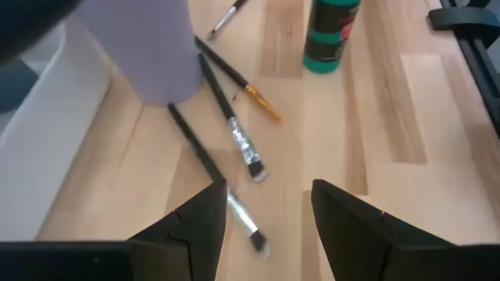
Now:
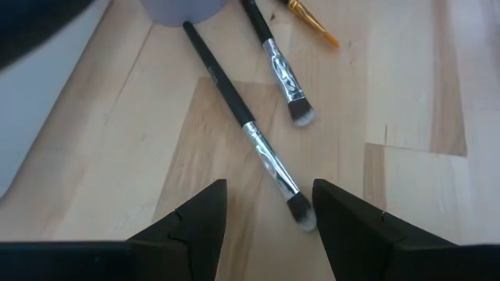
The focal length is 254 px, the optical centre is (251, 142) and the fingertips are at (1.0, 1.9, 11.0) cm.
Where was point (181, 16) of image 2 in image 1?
[165, 98]
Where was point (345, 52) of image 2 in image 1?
[286, 124]
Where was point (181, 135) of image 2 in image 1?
[169, 194]
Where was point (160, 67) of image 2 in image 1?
[150, 142]
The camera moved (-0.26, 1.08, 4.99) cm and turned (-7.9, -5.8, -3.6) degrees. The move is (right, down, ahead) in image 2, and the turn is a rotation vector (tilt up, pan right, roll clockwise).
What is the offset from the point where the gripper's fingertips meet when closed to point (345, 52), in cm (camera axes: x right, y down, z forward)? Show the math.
Same point in image 1: (286, 124)
Lens distortion: small
With the camera's turn undone = (286, 124) rotated by (7.9, 5.8, 3.6) degrees = (316, 91)
Disparity in y = 91 - 52 = 39 px
Pixels from centre = 91 - 142 = -51 px
Depth = (focal length × move down - pixels from centre × move ahead) / disparity = (254 × 1.08 - (-51) × 4.99) / 39 = (274.32 - (-254.49)) / 39 = 528.81 / 39 = 13.6 cm
Right of the camera = (x - centre x) × depth / focal length = (345 - 251) × 13.6 / 254 = 5.0 cm
Down from the camera = (y - centre y) × depth / focal length = (52 - 142) × 13.6 / 254 = -4.8 cm
Offset = (right, down, depth) - fingertips = (5.0, -4.8, 13.6) - (1.0, 1.9, 11.0) = (4.0, -6.7, 2.6) cm
Would closing now pinch that exact spot? no
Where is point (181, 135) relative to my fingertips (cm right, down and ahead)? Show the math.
Same point in image 1: (169, 194)
Lens distortion: small
With the camera's turn undone = (169, 194) rotated by (7.9, 5.8, 3.6) degrees = (196, 153)
Disparity in y = 153 - 135 = 18 px
Pixels from centre = 153 - 142 = 11 px
Depth = (focal length × move down - pixels from centre × move ahead) / disparity = (254 × 1.08 - 11 × 4.99) / 18 = (274.32 - 54.89) / 18 = 219.43 / 18 = 12.2 cm
Right of the camera = (x - centre x) × depth / focal length = (181 - 251) × 12.2 / 254 = -3.4 cm
Down from the camera = (y - centre y) × depth / focal length = (135 - 142) × 12.2 / 254 = -0.3 cm
Offset = (right, down, depth) - fingertips = (-3.4, -0.3, 12.2) - (1.0, 1.9, 11.0) = (-4.4, -2.2, 1.2) cm
Would closing now pinch that exact spot? no
